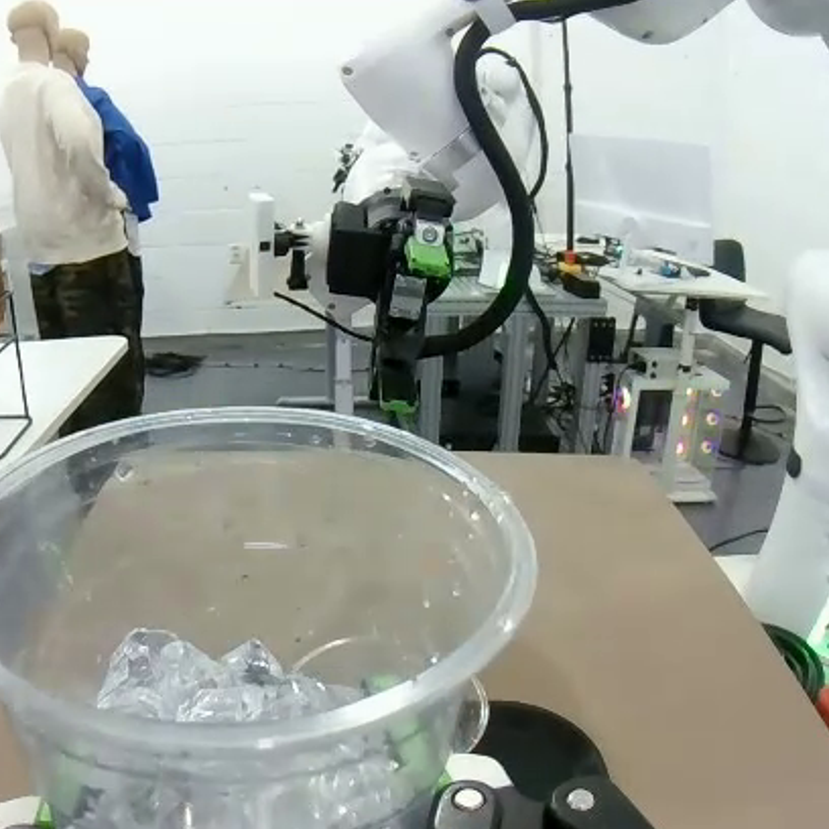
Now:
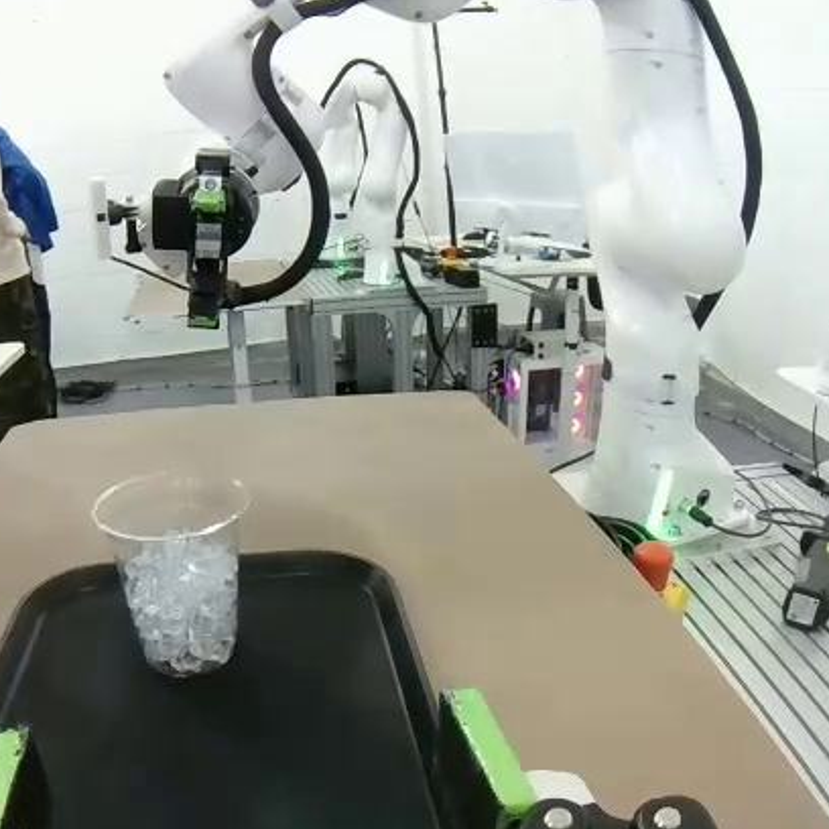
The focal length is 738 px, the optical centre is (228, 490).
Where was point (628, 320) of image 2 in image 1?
[822, 412]
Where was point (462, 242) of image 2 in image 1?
[578, 246]
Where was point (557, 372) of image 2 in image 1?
[668, 394]
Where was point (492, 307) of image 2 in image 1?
[611, 322]
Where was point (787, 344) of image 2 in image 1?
out of view
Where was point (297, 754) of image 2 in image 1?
out of view
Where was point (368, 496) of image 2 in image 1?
[551, 611]
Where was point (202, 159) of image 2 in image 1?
[418, 198]
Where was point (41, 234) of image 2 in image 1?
[140, 205]
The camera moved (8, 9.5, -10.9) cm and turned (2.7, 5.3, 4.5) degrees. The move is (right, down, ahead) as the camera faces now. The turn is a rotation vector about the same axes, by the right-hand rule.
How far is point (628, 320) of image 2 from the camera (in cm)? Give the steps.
Same point in image 1: (822, 412)
Lens distortion: too large to triangulate
Estimated depth ≈ 69.4 cm
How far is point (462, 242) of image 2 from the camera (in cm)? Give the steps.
Same point in image 1: (578, 246)
Lens distortion: too large to triangulate
Estimated depth ≈ 253.7 cm
